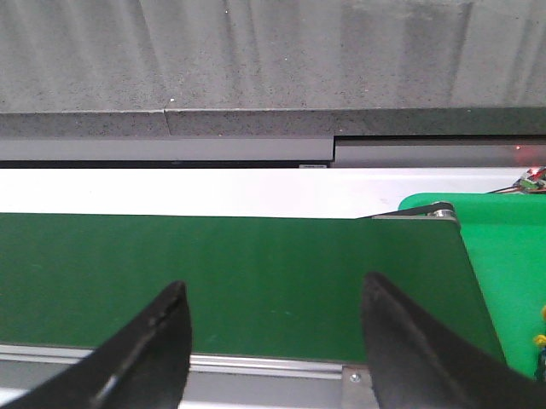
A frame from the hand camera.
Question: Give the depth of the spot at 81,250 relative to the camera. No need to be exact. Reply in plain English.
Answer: Its depth is about 391 mm.

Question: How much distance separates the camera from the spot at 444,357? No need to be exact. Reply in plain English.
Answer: 73 mm or so.

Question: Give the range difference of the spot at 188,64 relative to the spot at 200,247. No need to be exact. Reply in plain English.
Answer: The gap is 273 mm.

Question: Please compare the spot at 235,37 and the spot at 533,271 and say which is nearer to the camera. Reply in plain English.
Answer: The spot at 533,271 sits closer.

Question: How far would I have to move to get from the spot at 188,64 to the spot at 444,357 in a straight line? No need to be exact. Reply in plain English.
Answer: My estimate is 648 mm.

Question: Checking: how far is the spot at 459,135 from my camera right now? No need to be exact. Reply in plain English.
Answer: Roughly 558 mm from the viewpoint.

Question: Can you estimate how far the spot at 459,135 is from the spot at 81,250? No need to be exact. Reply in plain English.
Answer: About 474 mm apart.

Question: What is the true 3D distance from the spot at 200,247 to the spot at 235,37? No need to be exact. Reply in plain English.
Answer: I'd say 482 mm.

